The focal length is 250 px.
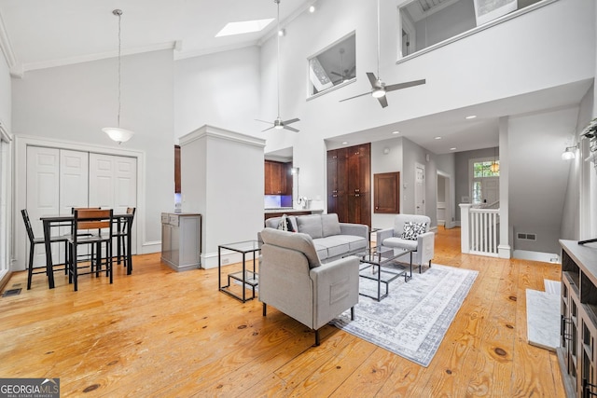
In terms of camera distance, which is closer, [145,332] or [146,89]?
[145,332]

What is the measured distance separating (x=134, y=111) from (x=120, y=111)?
0.24 m

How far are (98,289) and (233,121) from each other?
5.37 meters

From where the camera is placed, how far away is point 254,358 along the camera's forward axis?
1764 millimetres

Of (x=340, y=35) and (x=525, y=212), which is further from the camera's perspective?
(x=340, y=35)

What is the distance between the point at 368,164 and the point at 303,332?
547cm

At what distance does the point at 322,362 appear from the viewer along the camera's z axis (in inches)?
67.9

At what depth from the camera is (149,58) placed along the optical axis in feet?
17.0

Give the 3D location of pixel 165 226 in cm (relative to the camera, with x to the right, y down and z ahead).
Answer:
(-236, 50, 438)

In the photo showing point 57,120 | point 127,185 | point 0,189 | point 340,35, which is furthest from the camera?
point 340,35

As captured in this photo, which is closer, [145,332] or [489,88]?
[145,332]

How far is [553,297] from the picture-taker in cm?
279

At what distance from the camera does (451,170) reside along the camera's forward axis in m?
9.37

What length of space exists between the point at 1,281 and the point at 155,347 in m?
2.96

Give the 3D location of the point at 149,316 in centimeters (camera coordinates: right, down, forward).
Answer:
(-146, 115, 242)

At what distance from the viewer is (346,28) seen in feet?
18.8

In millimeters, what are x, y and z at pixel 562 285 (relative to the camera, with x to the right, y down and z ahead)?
(1808, 593, 1688)

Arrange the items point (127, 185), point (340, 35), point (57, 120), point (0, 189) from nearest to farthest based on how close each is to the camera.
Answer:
point (0, 189), point (57, 120), point (127, 185), point (340, 35)

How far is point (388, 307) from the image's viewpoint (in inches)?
101

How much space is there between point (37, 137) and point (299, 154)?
513cm

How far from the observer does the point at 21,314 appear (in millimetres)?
2436

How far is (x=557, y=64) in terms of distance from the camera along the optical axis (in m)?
3.27

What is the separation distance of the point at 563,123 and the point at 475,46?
1965 millimetres
